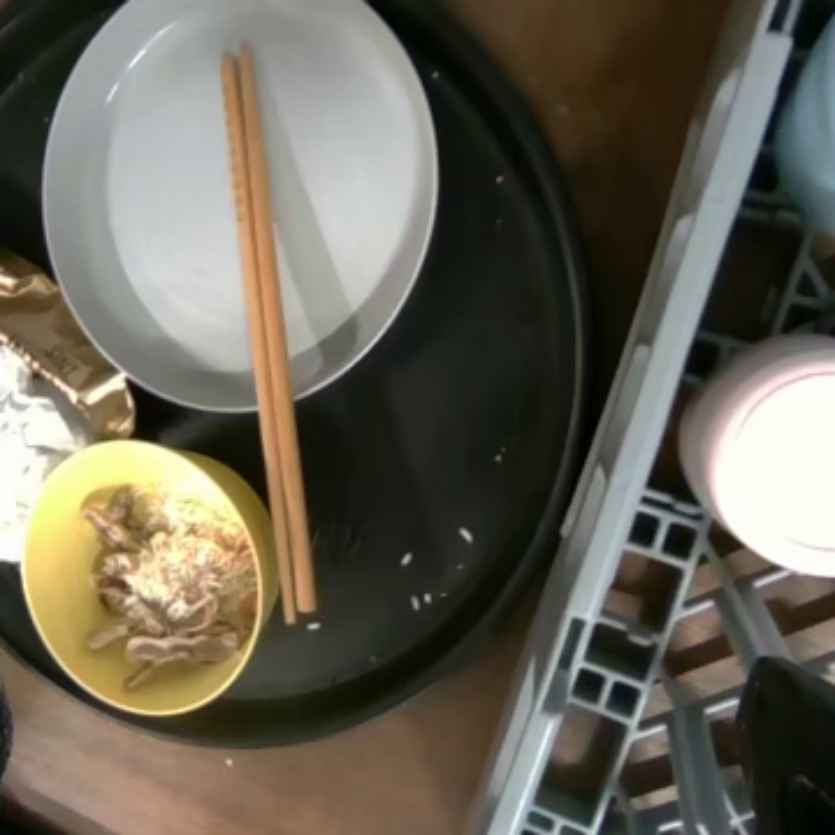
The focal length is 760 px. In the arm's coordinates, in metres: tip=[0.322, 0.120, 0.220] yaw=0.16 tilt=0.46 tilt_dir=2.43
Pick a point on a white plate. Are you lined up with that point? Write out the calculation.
White plate: at (140, 198)
Where the gripper would land: (531, 460)
Gap right in the image ~ -0.182 m
Gap up in the image ~ 0.114 m
Image right, in the arm's axes = (cos(yaw), sin(yaw)) = (cos(0.16), sin(0.16)) = (0.987, 0.159)
Image up, in the arm's axes = (-sin(yaw), cos(yaw)) = (-0.159, 0.987)
Move = gap right * image right + gap up * image up = -0.182 * (0.987, 0.159) + 0.114 * (-0.159, 0.987) = (-0.198, 0.084) m
Target = tip + move = (0.322, 0.120) + (-0.198, 0.084) = (0.124, 0.204) m
Distance to move = sqrt((-0.198)**2 + 0.084**2) = 0.215 m
Lined up (within 0.02 m)? 0.215 >= 0.02, so no
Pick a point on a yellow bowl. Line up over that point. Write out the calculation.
Yellow bowl: at (124, 462)
Where the gripper would land: (531, 460)
Gap right in the image ~ -0.179 m
Gap up in the image ~ -0.008 m
Image right, in the arm's axes = (cos(yaw), sin(yaw)) = (cos(0.16), sin(0.16)) = (0.987, 0.159)
Image up, in the arm's axes = (-sin(yaw), cos(yaw)) = (-0.159, 0.987)
Move = gap right * image right + gap up * image up = -0.179 * (0.987, 0.159) + (-0.008) * (-0.159, 0.987) = (-0.175, -0.036) m
Target = tip + move = (0.322, 0.120) + (-0.175, -0.036) = (0.147, 0.084) m
Distance to move = sqrt((-0.175)**2 + (-0.036)**2) = 0.179 m
Already lined up (within 0.02 m)? 0.179 >= 0.02, so no
